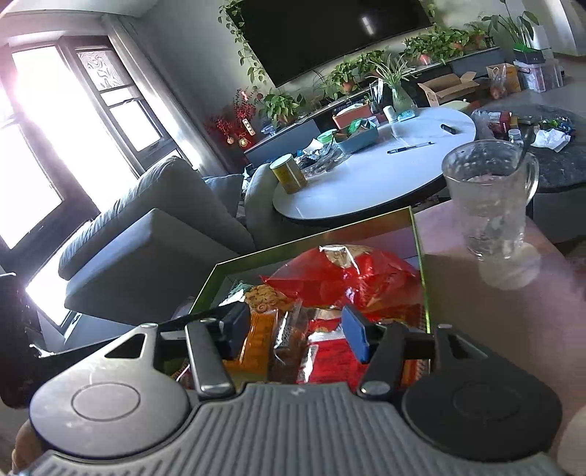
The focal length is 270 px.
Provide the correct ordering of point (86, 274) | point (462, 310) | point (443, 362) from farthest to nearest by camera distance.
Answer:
point (86, 274) → point (462, 310) → point (443, 362)

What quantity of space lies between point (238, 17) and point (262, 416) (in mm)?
2623

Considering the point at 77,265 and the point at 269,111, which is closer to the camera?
the point at 77,265

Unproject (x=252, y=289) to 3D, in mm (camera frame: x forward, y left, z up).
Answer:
(313, 51, -54)

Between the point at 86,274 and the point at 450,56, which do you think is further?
the point at 450,56

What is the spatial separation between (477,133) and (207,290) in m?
0.81

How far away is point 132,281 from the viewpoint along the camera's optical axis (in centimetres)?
55.7

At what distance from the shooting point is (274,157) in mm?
2270

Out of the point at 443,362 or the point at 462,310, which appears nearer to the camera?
the point at 443,362

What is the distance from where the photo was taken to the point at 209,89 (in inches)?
82.92

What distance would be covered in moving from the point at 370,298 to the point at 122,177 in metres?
1.87

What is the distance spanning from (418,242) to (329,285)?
0.09m

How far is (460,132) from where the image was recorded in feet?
2.15

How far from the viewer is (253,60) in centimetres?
196.3

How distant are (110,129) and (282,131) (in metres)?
1.38

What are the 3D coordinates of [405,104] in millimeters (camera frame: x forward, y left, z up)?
(942, -445, 568)

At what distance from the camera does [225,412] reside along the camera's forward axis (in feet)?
0.16

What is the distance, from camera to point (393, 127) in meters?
0.94

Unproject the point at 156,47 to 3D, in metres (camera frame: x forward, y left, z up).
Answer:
(1.811, 1.326, 1.851)

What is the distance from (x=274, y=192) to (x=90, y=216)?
103.2 cm

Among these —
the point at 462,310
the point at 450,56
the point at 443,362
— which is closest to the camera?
the point at 443,362

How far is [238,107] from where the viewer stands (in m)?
2.10

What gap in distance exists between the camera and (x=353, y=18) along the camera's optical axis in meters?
1.68
